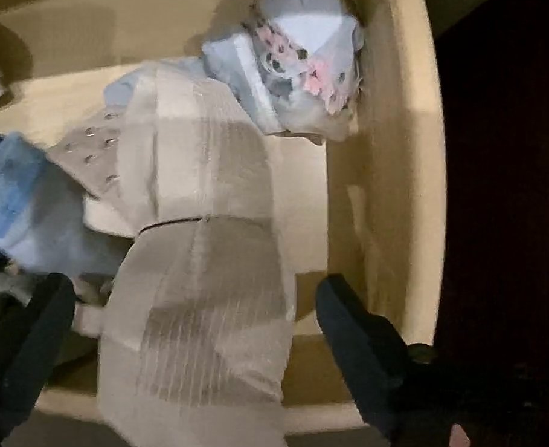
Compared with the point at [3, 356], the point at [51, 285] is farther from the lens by 2.6 centimeters.
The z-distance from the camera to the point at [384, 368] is 8.0 centimeters.
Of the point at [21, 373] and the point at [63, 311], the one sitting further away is the point at [63, 311].
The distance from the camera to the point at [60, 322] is 8.7 centimeters.
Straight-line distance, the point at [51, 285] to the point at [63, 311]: 0.8 centimeters.
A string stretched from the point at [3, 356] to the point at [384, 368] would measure 8.5 centimeters.
